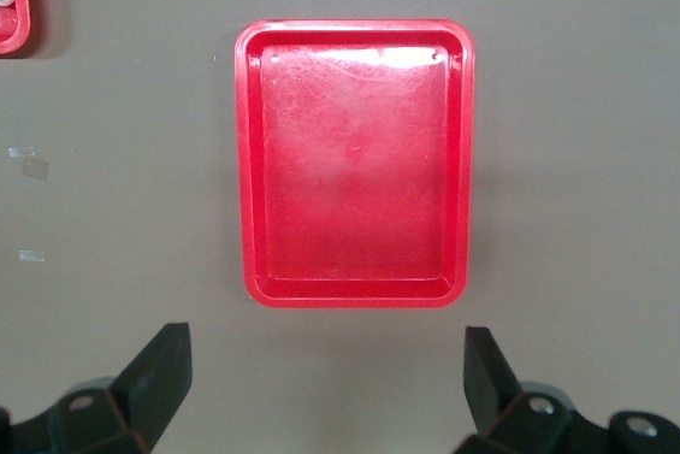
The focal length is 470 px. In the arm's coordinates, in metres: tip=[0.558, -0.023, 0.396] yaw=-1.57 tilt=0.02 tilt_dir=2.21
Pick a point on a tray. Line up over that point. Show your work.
Tray: at (354, 165)
Going straight down, the gripper lands at: (355, 174)
Gap right in the picture ≈ -0.001 m
Gap up in the picture ≈ 0.011 m
Picture right, in the arm's axes = (cos(yaw), sin(yaw)) = (cos(-1.57), sin(-1.57)) = (0.001, -1.000)
Picture up, in the arm's axes = (-sin(yaw), cos(yaw)) = (1.000, 0.001)
Move = gap right × picture right + gap up × picture up = -0.001 × (0.001, -1.000) + 0.011 × (1.000, 0.001) = (0.011, 0.001) m
New position = tip + move = (0.558, -0.023) + (0.011, 0.001) = (0.569, -0.022) m
Length of the move = √(0.011² + 0.001²) = 0.011 m
Lined up to begin with (within 0.02 m)? 0.011 < 0.02, so yes
